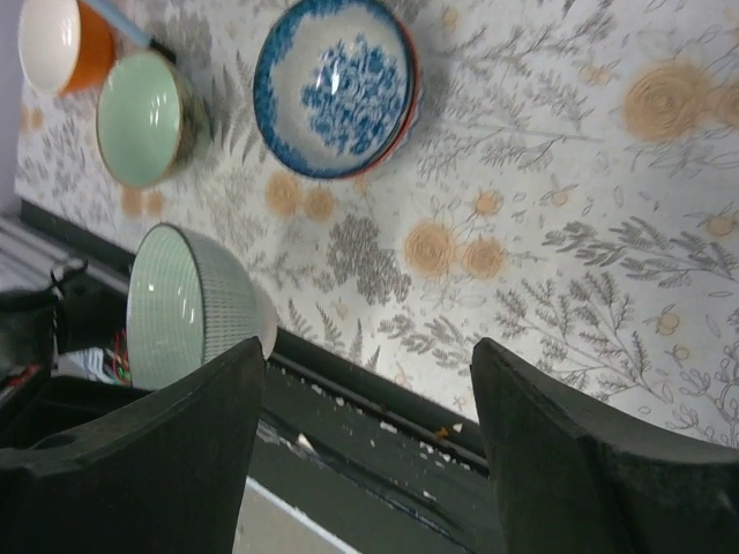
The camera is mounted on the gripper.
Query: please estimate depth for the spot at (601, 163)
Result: The depth is 30.8 cm.
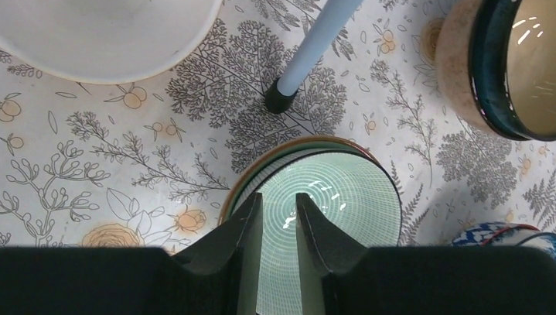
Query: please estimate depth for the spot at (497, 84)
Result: The depth is 20.4 cm.
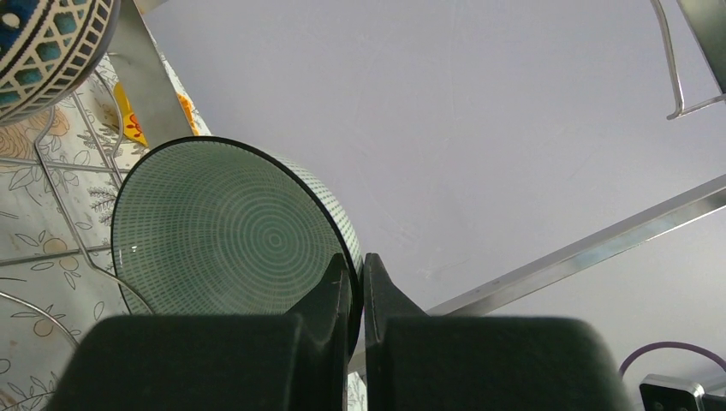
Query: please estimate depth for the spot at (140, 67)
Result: The depth is 23.0 cm.
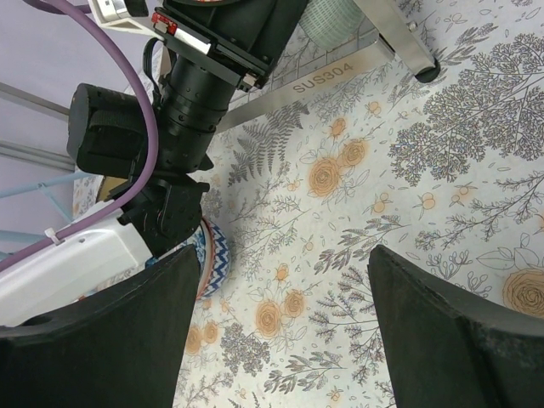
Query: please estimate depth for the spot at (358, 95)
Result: The depth is 39.1 cm.
